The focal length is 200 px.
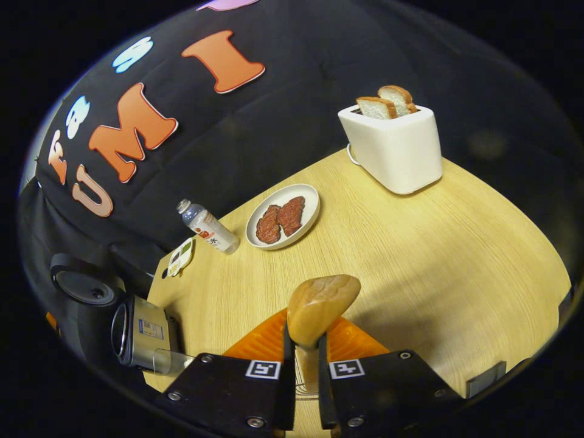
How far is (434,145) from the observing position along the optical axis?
0.222 m

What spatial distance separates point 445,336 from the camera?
0.127 meters

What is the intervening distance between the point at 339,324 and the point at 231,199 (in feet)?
2.120

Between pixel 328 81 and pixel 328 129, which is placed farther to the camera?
pixel 328 129

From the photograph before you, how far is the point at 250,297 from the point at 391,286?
0.257 m

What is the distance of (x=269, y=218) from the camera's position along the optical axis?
0.477 metres

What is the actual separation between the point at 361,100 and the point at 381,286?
35.4 cm

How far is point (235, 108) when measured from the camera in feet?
1.515

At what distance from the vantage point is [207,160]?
56.2 cm

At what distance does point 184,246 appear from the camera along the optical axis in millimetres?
682

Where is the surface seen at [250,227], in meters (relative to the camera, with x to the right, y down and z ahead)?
(-0.105, 0.024, 0.491)

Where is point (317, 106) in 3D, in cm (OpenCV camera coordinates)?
(6.9, -37.8, 48.5)

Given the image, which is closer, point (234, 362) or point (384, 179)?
point (234, 362)

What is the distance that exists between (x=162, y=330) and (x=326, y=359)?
1.478 ft

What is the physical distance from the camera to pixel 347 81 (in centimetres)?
42.2

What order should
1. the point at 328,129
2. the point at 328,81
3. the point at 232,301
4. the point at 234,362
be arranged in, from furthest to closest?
1. the point at 328,129
2. the point at 328,81
3. the point at 232,301
4. the point at 234,362

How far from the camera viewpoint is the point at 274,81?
1.370ft
